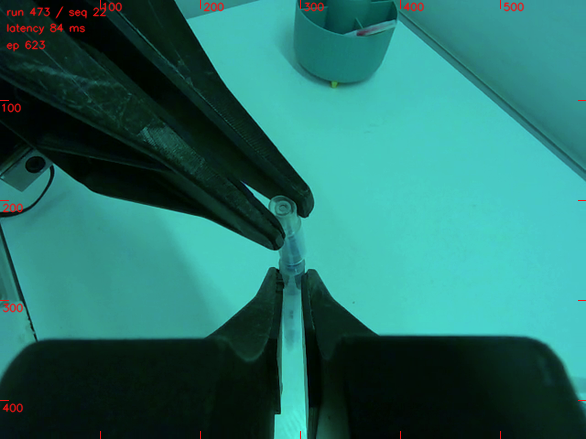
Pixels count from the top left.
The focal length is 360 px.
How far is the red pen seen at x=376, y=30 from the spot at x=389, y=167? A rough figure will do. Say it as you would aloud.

eighteen centimetres

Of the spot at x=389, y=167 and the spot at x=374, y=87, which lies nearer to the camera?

the spot at x=389, y=167

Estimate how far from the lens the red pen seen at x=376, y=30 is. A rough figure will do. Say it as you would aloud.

forty-seven centimetres

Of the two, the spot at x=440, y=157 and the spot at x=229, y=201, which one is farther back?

the spot at x=440, y=157

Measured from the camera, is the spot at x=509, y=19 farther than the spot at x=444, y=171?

yes

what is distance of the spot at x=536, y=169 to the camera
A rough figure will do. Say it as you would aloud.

fifty-two centimetres

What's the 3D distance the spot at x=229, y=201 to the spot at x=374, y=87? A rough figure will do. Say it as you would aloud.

fifty-four centimetres

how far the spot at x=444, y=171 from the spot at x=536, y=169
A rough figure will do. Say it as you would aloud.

fourteen centimetres

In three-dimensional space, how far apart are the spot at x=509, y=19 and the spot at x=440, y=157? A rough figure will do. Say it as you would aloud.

twenty-eight centimetres

